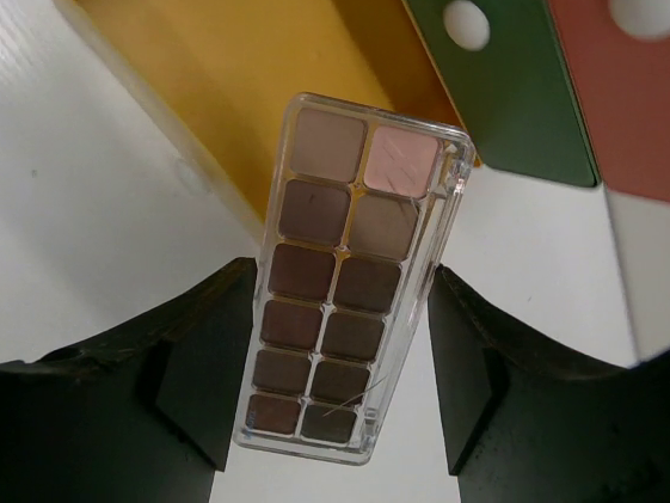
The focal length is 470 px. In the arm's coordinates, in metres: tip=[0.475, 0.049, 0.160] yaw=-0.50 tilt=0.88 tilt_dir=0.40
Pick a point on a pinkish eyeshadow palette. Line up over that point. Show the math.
Pinkish eyeshadow palette: pixel (368, 183)
Where the gripper would land: (340, 273)
Offset right in the picture ≈ 0.003 m
Offset up in the picture ≈ 0.030 m
Picture right, in the arm's axes = (cos(yaw), sin(yaw)) = (cos(-0.50), sin(-0.50)) = (0.878, -0.479)
Picture up, in the arm's axes = (-sin(yaw), cos(yaw)) = (0.479, 0.878)
Move = offset right × picture right + offset up × picture up = 0.003 × (0.878, -0.479) + 0.030 × (0.479, 0.878) = (0.017, 0.025) m
Target = tip + move = (0.475, 0.049) + (0.017, 0.025) = (0.492, 0.074) m
Distance to move = √(0.017² + 0.025²) = 0.030 m
Lined up to begin with (within 0.02 m)? 0.030 ≥ 0.02, so no
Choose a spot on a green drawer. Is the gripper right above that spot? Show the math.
Green drawer: pixel (511, 93)
Where the gripper would land: (340, 273)
Offset right in the picture ≈ 0.108 m
Offset up in the picture ≈ 0.058 m
Picture right, in the arm's axes = (cos(yaw), sin(yaw)) = (cos(-0.50), sin(-0.50)) = (0.878, -0.479)
Picture up, in the arm's axes = (-sin(yaw), cos(yaw)) = (0.479, 0.878)
Move = offset right × picture right + offset up × picture up = 0.108 × (0.878, -0.479) + 0.058 × (0.479, 0.878) = (0.123, -0.001) m
Target = tip + move = (0.475, 0.049) + (0.123, -0.001) = (0.598, 0.048) m
Distance to move = √(0.123² + (-0.001)²) = 0.123 m
Lined up (within 0.02 m)? 0.123 ≥ 0.02, so no
